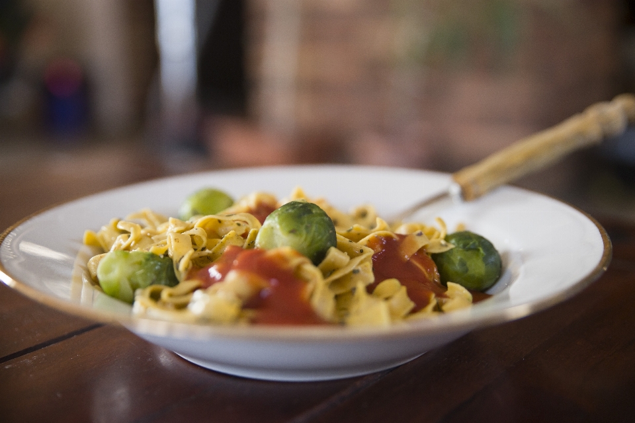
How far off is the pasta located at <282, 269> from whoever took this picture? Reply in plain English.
It's roughly 0.297 m from the lens.

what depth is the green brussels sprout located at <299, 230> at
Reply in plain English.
Maybe 0.314 m.

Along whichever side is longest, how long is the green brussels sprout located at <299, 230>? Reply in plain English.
I'd say 0.029 m.

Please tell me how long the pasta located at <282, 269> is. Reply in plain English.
Approximately 0.149 m.

